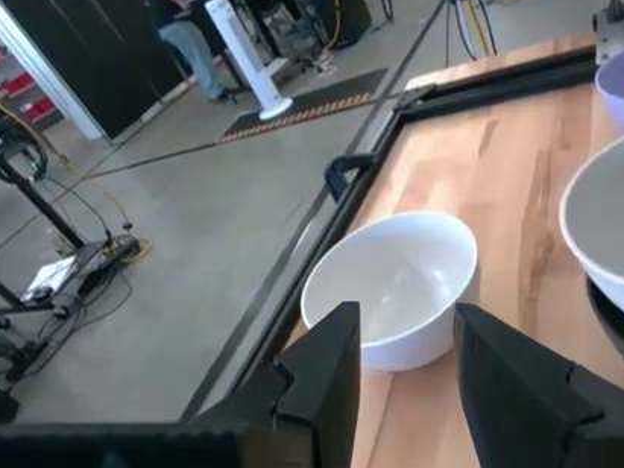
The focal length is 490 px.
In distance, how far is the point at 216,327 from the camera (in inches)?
96.15

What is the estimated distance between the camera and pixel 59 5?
17.477 feet

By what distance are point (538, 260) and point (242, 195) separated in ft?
10.446

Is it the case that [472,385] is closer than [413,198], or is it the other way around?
[472,385]

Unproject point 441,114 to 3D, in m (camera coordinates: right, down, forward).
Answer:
(0.209, -0.192, 0.777)

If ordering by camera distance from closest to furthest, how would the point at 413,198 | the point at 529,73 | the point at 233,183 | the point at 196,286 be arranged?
the point at 413,198, the point at 529,73, the point at 196,286, the point at 233,183

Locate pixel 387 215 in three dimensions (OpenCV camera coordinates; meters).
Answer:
(0.097, -0.024, 0.615)

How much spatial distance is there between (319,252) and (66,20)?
585.8cm

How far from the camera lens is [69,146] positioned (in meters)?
5.868

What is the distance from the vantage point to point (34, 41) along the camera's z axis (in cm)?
521.1

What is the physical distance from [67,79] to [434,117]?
559.9 centimetres

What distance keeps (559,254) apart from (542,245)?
20 mm

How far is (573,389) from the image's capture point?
2.47 inches

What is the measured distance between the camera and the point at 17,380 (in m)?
2.897

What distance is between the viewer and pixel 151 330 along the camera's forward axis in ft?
8.788

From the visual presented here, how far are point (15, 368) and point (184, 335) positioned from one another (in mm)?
1113

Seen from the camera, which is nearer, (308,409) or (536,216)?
(308,409)

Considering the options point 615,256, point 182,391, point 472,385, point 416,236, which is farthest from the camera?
point 182,391

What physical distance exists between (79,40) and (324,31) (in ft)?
8.534

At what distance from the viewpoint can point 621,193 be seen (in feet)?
0.921

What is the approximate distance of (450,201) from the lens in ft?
1.859

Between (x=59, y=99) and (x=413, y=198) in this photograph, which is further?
(x=59, y=99)

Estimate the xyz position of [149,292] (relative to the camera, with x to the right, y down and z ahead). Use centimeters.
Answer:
(-95.4, 34.8, 302.4)
